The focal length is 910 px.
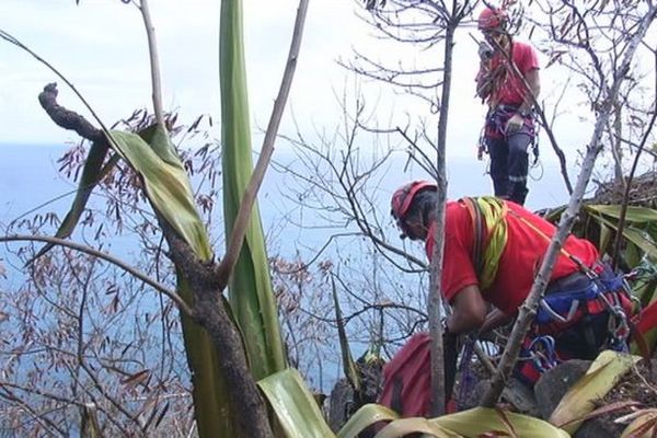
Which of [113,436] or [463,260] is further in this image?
[113,436]

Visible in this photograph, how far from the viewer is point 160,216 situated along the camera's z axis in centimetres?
162

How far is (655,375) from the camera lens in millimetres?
2293

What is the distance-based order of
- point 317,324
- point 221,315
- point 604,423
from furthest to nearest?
point 317,324 > point 604,423 > point 221,315

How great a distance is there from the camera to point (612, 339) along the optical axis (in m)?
2.70

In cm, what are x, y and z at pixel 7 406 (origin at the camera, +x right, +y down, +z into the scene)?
(-214, 125, 603)

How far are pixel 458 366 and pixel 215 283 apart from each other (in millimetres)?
1489

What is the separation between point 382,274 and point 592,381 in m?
4.52

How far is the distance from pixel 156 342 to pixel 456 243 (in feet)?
16.7

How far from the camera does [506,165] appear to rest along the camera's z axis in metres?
5.02

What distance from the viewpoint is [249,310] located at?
177cm

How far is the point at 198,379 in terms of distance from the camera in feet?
5.62

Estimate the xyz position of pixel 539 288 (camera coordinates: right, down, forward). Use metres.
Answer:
(0.42, 0.14, 1.79)

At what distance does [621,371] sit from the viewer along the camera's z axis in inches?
87.7

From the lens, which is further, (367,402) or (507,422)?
(367,402)

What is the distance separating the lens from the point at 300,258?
7.07m

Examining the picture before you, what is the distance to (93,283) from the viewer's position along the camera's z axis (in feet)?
23.4

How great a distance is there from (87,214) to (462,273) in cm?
344

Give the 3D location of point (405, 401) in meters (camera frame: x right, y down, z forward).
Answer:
(0.21, 0.49, 2.43)

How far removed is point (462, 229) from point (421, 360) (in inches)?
22.2

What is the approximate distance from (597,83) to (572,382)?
3.35ft

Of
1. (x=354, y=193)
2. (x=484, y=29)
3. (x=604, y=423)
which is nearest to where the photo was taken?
(x=604, y=423)

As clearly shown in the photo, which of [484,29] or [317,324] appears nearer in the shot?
[484,29]
